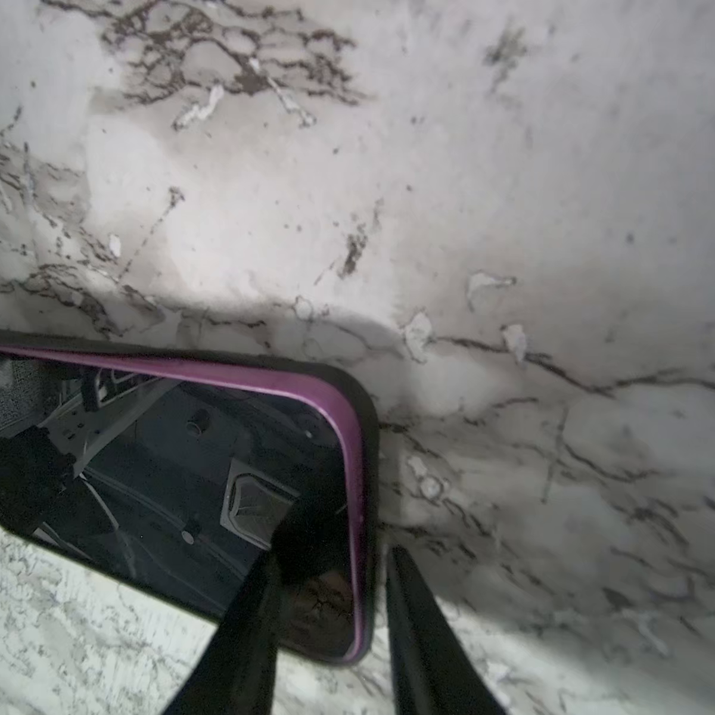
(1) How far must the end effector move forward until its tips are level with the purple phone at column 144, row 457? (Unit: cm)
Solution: 2 cm ahead.
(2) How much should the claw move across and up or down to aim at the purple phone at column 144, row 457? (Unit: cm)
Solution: Roughly 5 cm to the left and 2 cm up.
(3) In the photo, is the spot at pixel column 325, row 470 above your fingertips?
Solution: Yes.
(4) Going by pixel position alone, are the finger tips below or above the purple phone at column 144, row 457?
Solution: In the frame, the finger tips are below the purple phone at column 144, row 457.
